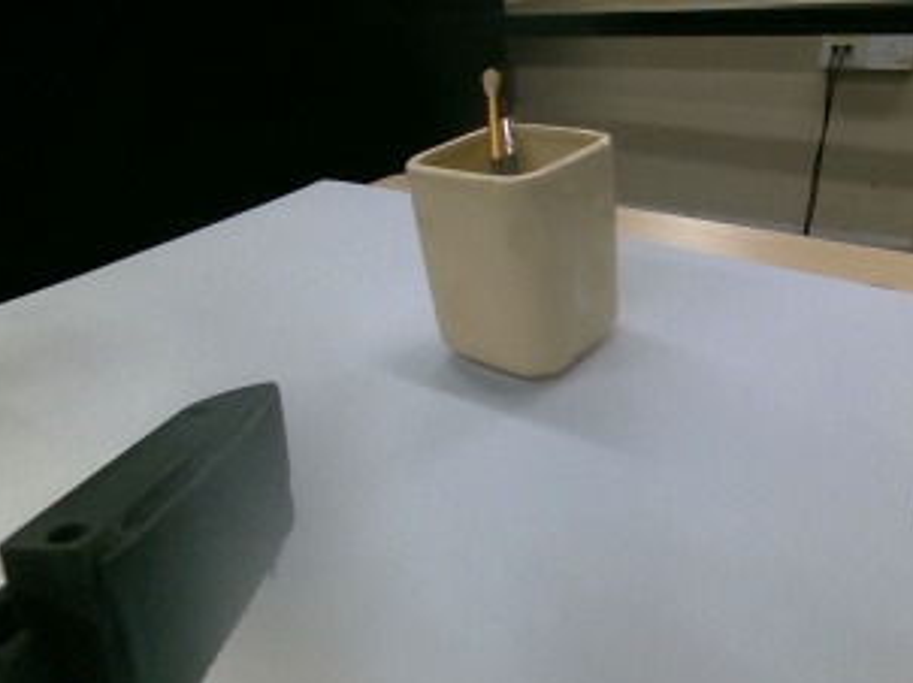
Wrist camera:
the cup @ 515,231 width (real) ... 0.097 metres
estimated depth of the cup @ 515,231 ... 0.293 metres
